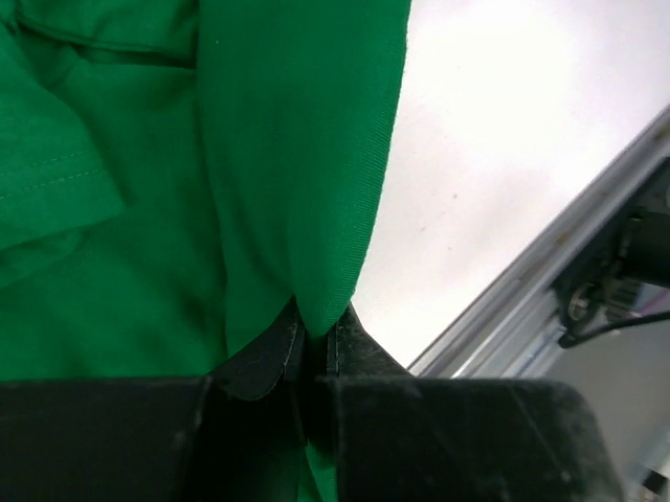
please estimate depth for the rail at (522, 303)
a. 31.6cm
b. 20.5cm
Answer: a
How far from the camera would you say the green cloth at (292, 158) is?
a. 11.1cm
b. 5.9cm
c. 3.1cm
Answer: a
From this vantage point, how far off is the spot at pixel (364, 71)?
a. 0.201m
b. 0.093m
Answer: b
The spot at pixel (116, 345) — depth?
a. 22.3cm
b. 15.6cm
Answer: b
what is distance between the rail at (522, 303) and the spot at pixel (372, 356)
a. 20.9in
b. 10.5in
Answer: b
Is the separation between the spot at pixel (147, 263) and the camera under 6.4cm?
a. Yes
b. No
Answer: b
